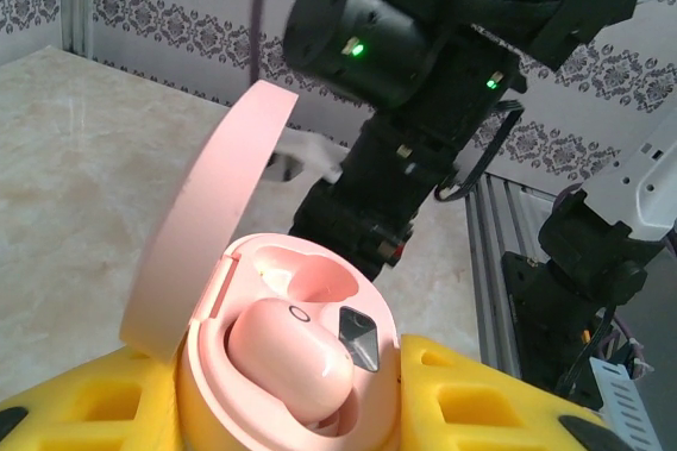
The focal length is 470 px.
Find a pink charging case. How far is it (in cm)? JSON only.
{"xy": [196, 282], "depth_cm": 6.7}
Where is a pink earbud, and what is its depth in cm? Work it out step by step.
Position in the image: (281, 349)
Opposite edges: (240, 314), (343, 400)
Size in pixels = sqrt((343 - 240)^2 + (400 - 314)^2) = 134 px
True size: about 2.0 cm
Distance = focal length * true size / size in pixels = 470 * 2.0 / 134 = 7.0 cm
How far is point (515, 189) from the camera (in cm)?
73.9
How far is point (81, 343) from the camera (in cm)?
36.0
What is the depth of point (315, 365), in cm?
6.9
